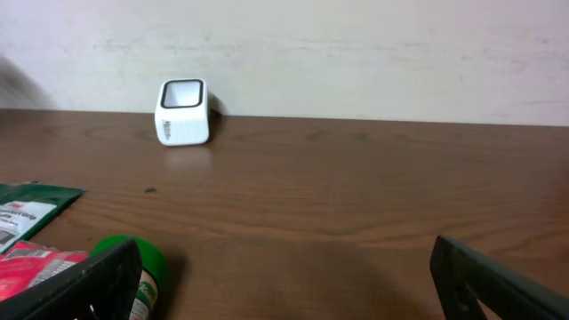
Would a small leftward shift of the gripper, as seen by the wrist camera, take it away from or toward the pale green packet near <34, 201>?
toward
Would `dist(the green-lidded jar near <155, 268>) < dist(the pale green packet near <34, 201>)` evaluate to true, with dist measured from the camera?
yes
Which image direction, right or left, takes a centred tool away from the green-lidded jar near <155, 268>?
right
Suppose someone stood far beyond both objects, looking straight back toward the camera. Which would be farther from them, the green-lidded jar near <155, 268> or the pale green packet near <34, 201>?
the green-lidded jar
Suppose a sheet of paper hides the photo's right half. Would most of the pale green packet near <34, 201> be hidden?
no
